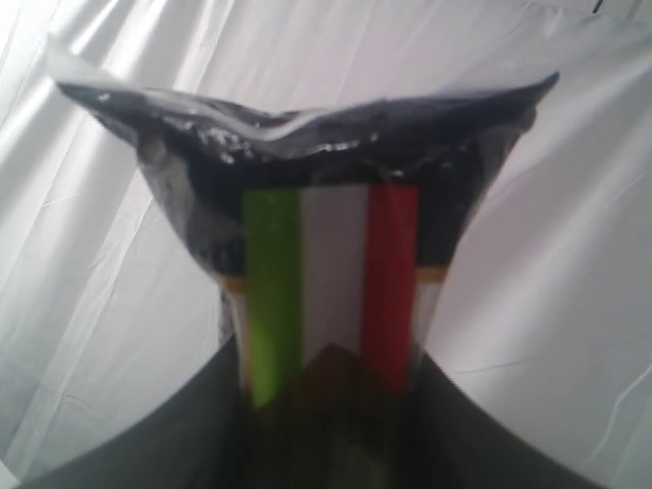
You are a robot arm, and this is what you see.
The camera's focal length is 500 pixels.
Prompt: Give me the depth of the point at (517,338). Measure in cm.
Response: Approximately 60.8 cm.

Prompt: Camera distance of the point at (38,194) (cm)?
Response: Approximately 102.2 cm.

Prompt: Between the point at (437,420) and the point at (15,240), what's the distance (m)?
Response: Approximately 1.138 m.

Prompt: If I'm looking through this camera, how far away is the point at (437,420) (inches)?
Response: Approximately 3.0 in.

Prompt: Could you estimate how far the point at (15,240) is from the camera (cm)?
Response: Approximately 101.9 cm.

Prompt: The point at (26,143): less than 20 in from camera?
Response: Nope.

